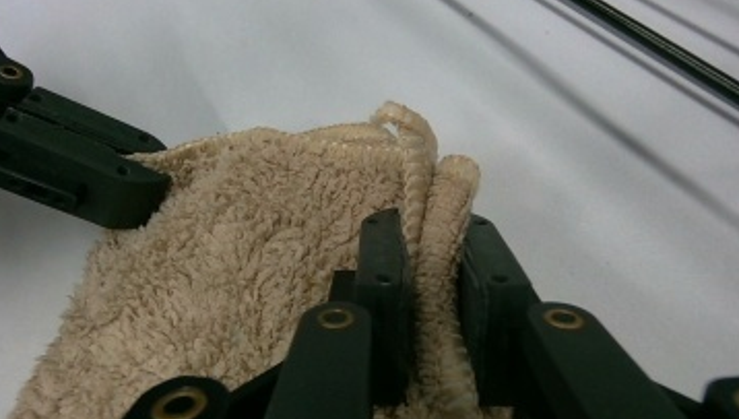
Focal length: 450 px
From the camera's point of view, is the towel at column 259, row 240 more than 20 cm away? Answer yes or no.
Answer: No
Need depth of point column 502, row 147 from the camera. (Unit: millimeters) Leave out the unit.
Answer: 124
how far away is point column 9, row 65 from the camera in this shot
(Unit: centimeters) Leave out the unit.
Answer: 12.4
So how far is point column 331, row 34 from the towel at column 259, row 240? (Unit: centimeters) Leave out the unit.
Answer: 9.3
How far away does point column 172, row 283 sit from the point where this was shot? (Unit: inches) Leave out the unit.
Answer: 4.1
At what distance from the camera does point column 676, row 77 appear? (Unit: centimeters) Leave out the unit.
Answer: 11.9
